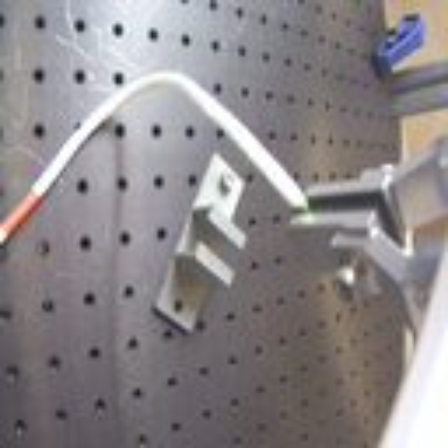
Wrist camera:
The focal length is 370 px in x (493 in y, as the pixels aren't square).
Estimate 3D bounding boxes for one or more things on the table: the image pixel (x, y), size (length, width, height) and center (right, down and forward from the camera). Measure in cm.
metal bracket: [197, 264]; [8.7, 3.0, 2.8]; [-0.8, 0.8, 23.2] cm

